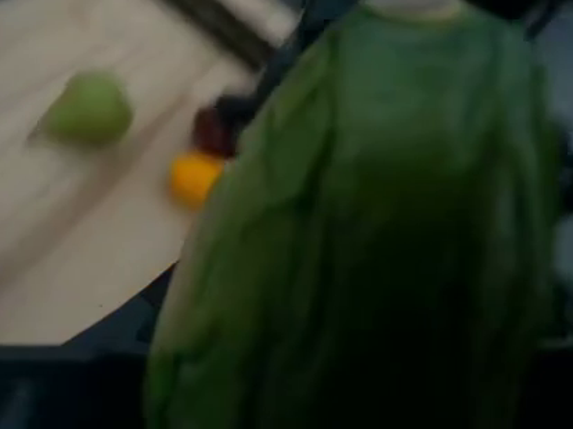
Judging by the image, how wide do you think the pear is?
7.6 centimetres or so.

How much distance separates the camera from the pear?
46.3 centimetres or so.

